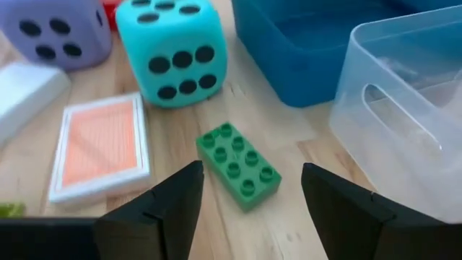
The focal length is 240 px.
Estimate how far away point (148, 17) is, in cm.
18.2
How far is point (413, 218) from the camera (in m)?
0.060
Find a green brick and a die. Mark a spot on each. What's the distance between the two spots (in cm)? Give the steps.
Green brick: at (249, 176), depth ≈ 16.3 cm
Die: at (170, 31), depth ≈ 17.5 cm
Offset across the image ≈ 11.9 cm
Depth offset = 17.5 - 16.3 = 1.2 cm
Straight-line distance = sqrt(offset across the image^2 + depth offset^2) = sqrt(11.9^2 + 1.2^2) = 12.0 cm
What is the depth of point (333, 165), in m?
0.190
